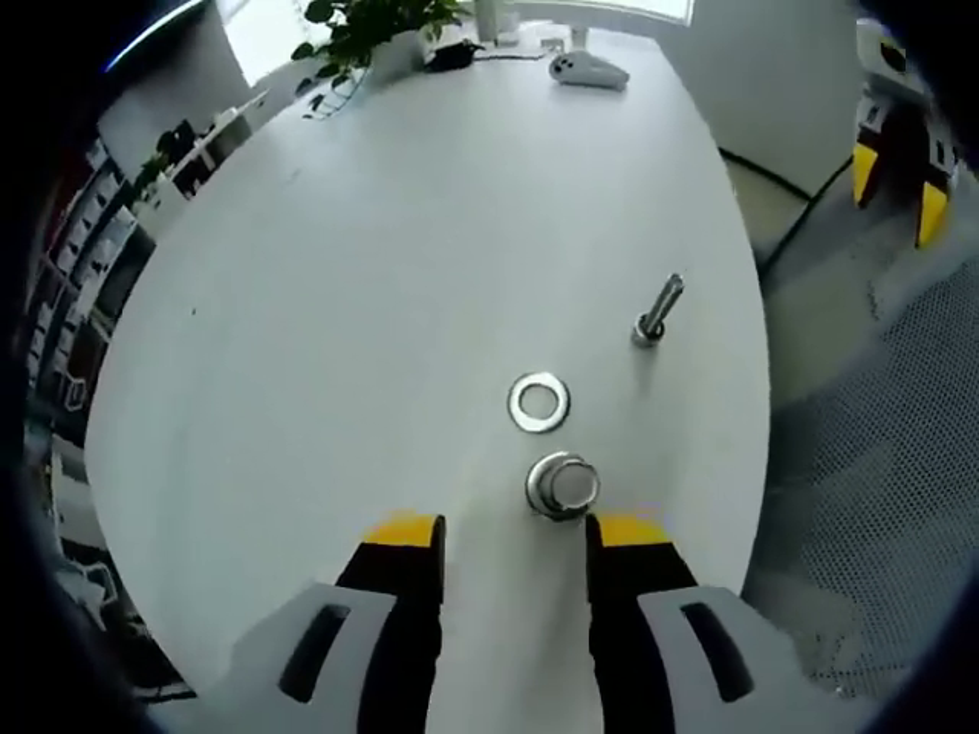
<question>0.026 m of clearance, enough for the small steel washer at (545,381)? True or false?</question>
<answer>False.</answer>
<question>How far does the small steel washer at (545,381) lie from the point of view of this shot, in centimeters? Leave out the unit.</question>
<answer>19.7</answer>
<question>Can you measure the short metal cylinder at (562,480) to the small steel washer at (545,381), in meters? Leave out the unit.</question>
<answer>0.090</answer>
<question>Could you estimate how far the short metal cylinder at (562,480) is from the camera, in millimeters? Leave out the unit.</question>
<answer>114</answer>
